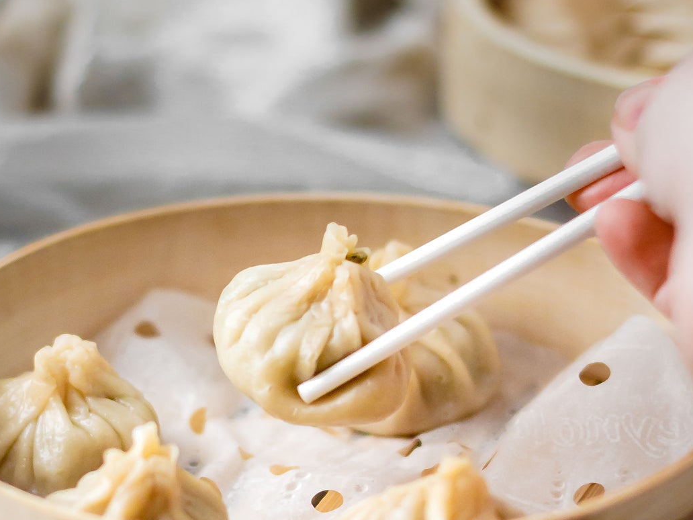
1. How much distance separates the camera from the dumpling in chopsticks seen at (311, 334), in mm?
513 mm
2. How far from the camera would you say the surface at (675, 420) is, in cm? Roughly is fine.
51 cm
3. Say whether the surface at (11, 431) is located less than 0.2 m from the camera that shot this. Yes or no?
no
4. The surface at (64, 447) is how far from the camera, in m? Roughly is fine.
0.51 m
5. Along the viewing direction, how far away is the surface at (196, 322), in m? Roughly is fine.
0.58 m
